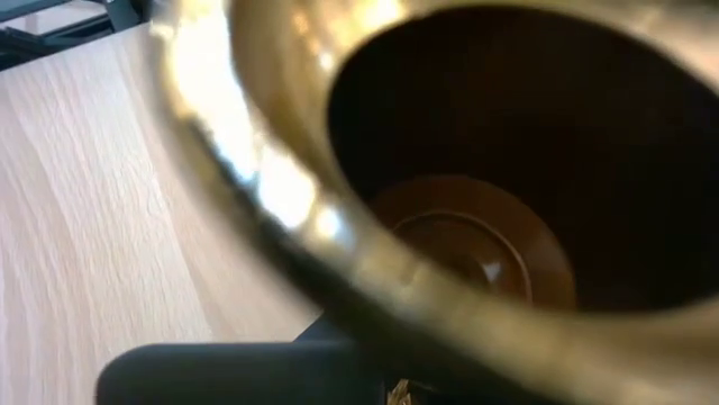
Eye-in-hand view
How far is the spot at pixel (119,205) from the spot at pixel (188,285)?
(A) 107 millimetres (B) 68 millimetres
(B)
I'd like the distance from the camera to the spot at pixel (188,285).
(A) 177 millimetres (B) 339 millimetres
(A)
Of the spot at pixel (119,205) and the spot at pixel (148,110), which has the smaller depth?
(A) the spot at pixel (148,110) (B) the spot at pixel (119,205)
(B)
